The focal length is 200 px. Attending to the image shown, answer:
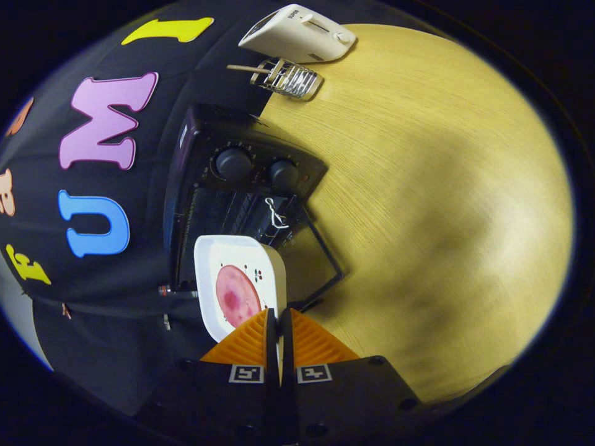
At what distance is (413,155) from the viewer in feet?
0.64

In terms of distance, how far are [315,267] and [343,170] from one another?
0.16m

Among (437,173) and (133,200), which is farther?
(133,200)

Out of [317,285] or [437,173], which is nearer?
[437,173]

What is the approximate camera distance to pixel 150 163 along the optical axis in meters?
0.48

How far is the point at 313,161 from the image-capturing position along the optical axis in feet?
0.82

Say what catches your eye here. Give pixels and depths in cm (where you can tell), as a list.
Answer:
- white pop-up toaster (297, 34)
- light wooden table (437, 185): 17.7 cm
- wooden handle (243, 68)
- white square plate (266, 262)
- black toaster oven (245, 167): 19.6 cm

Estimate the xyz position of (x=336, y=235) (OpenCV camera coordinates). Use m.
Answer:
(0.053, 0.019, 0.267)

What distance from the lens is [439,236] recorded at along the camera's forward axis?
6.93 inches

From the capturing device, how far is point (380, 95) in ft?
0.69

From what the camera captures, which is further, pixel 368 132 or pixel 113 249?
pixel 113 249

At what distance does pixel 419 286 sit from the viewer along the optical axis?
0.608 feet

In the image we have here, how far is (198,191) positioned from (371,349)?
33.1cm

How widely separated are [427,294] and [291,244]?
219 millimetres

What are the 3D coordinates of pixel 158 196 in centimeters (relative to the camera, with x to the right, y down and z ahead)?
(-48.1, -11.1, 56.7)

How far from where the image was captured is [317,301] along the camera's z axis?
0.922 ft

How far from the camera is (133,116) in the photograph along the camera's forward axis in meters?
0.34

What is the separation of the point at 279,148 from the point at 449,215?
0.684ft
